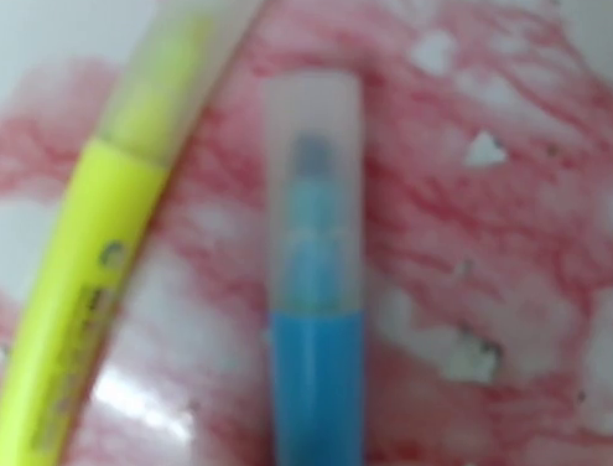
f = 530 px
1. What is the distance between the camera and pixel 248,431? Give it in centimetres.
9.0 centimetres from the camera.
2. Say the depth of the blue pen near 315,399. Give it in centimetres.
Roughly 7.6 centimetres.
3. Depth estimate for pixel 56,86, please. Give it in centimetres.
Approximately 8.7 centimetres.
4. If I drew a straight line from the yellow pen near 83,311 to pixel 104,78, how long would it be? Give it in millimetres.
Estimated: 42 millimetres.
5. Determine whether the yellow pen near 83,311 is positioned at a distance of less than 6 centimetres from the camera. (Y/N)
N.
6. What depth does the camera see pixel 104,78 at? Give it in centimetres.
8.7 centimetres.
